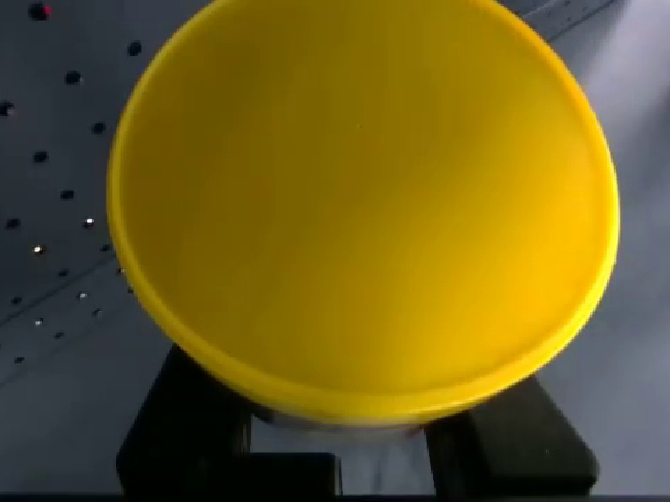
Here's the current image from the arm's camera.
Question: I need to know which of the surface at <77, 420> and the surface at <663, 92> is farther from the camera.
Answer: surface at <663, 92>

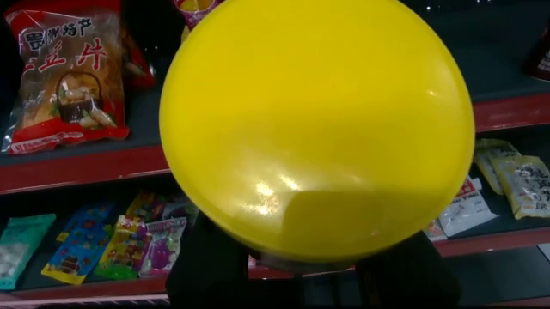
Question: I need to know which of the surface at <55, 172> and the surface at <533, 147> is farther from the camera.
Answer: surface at <533, 147>

